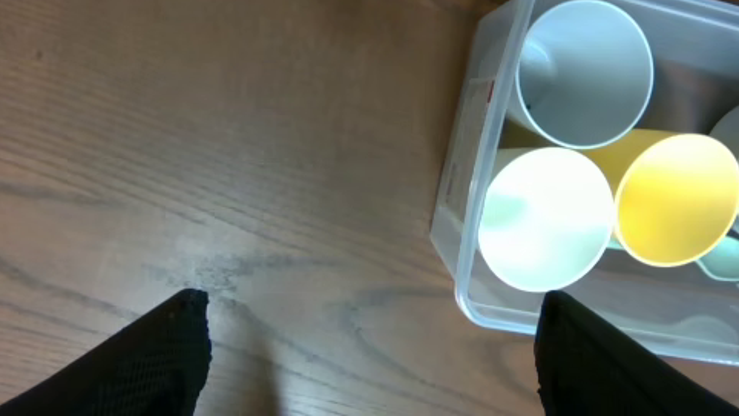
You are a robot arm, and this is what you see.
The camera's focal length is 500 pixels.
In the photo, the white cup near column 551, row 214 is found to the right of the gripper.
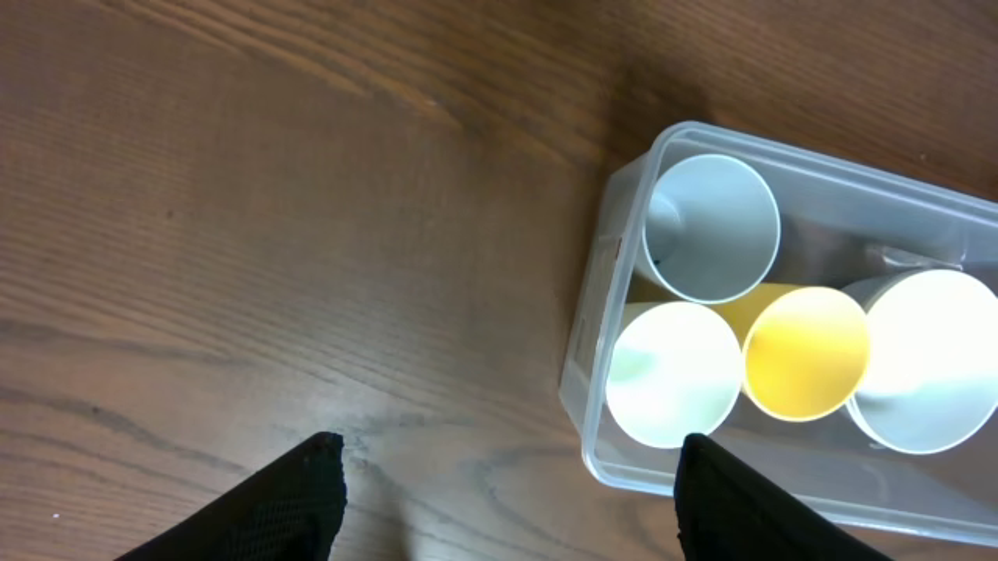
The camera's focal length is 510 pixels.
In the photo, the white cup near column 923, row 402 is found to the right of the gripper.
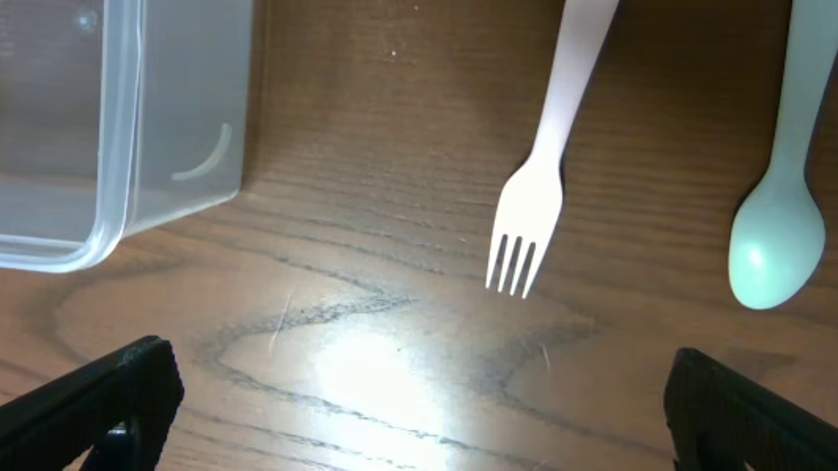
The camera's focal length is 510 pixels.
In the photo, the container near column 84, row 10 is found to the left of the gripper.
